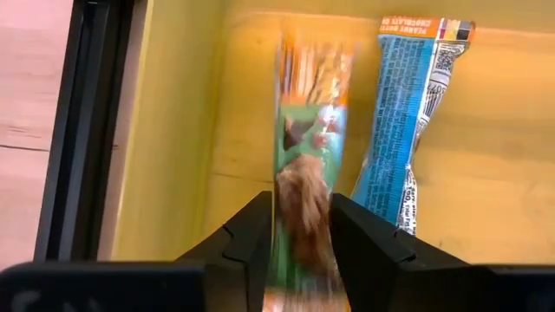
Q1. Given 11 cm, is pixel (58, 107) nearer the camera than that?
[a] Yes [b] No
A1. [b] No

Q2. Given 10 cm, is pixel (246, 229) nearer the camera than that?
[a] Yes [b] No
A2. [a] Yes

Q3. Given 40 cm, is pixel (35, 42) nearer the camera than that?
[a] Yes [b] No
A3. [a] Yes

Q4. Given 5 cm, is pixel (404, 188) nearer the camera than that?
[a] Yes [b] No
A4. [b] No

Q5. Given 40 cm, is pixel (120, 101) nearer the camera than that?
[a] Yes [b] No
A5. [a] Yes

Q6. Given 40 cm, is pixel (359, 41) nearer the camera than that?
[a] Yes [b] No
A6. [a] Yes

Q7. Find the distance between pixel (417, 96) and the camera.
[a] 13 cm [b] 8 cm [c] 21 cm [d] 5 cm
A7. [a] 13 cm

